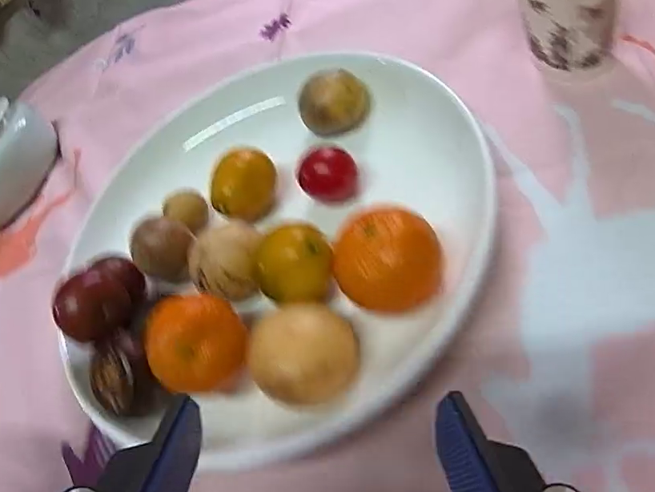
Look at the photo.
<question>For the red tomato at x=325, y=172, is its width over 2 centimetres? Return a boolean.</question>
<answer>True</answer>
<question>Say the depth of the red tomato at x=325, y=172.</question>
<answer>Roughly 24.8 centimetres</answer>
<question>how far away is the paper cup at x=569, y=27 from the camera in this shot</question>
<answer>Roughly 21.3 centimetres</answer>
